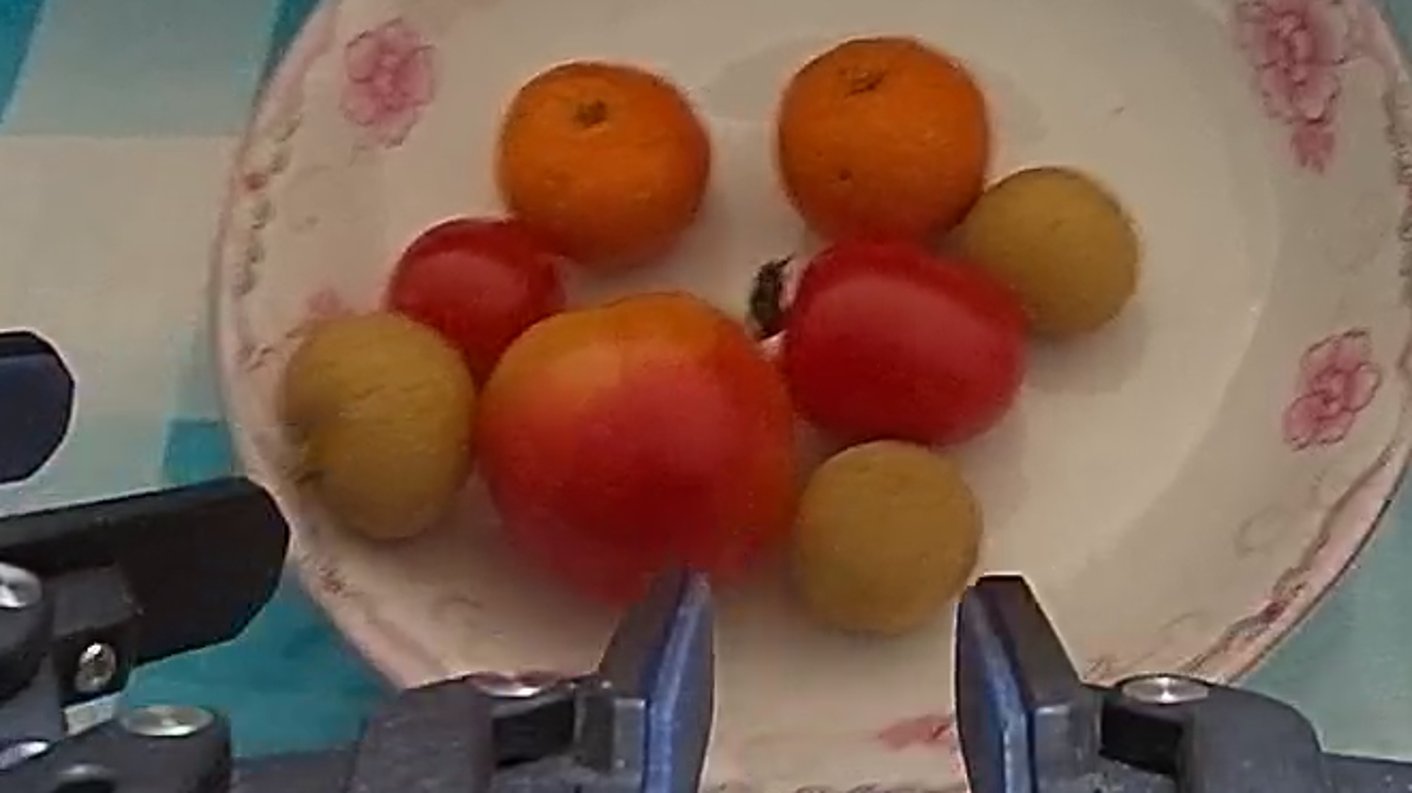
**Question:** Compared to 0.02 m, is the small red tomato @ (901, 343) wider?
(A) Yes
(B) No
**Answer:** (A)

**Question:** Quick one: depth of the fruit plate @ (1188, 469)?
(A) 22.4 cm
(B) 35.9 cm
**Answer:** (A)

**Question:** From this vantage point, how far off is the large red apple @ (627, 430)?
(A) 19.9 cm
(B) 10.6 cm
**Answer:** (A)

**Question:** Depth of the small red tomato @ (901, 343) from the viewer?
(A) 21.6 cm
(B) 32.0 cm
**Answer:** (A)

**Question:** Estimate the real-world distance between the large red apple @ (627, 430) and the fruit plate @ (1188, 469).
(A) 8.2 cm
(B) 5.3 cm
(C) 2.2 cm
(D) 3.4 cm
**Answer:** (A)

